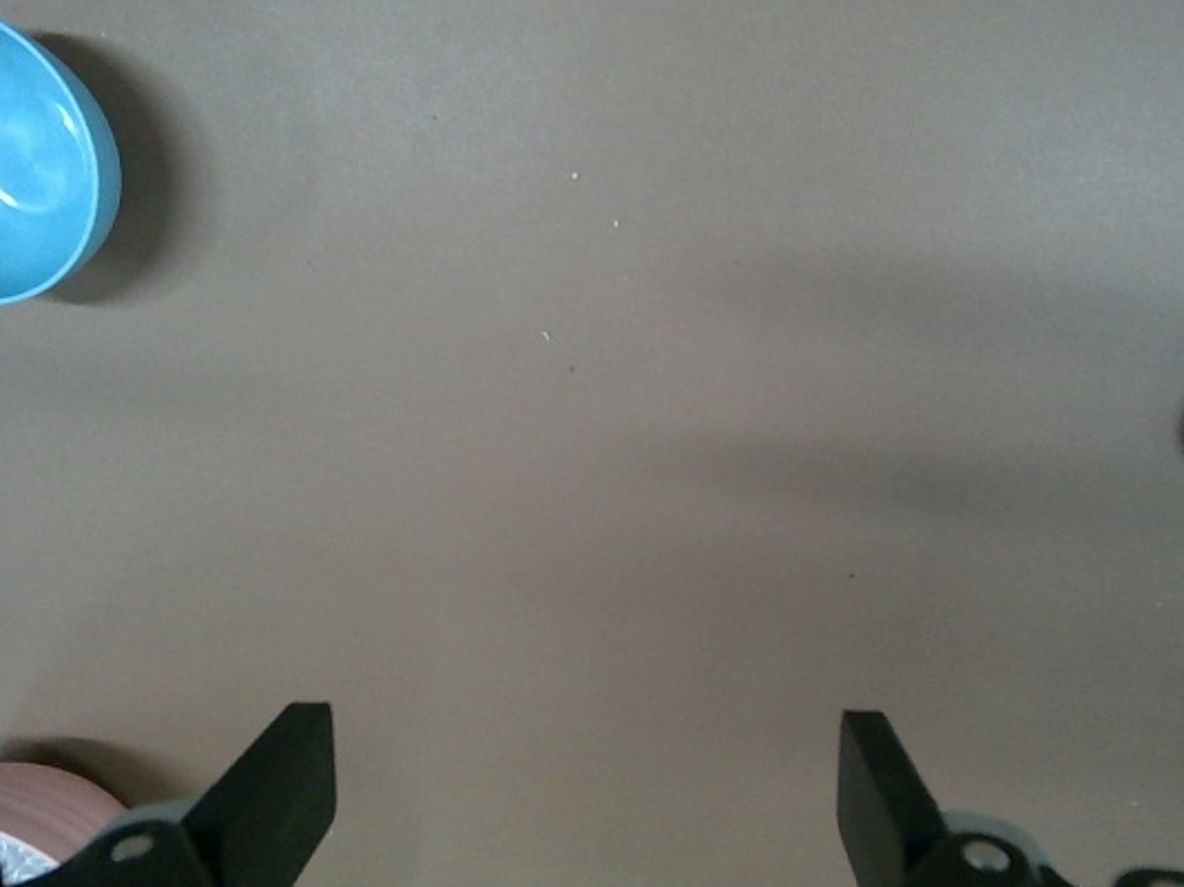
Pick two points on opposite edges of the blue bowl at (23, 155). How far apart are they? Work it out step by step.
Actual span ≈ 12.1 cm
Opposite edges: (23, 36), (23, 297)
Apparent span = 297 - 36 = 261 px
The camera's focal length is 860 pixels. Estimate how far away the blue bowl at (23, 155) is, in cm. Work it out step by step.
Distance = focal length · actual span / apparent span = 860 · 12.1 / 261 = 39.9 cm
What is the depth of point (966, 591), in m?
0.51
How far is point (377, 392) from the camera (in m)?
0.48
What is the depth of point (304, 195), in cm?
44.9
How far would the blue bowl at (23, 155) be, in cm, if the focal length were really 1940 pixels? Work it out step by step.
Distance = focal length · actual span / apparent span = 1940 · 12.1 / 261 = 89.9 cm
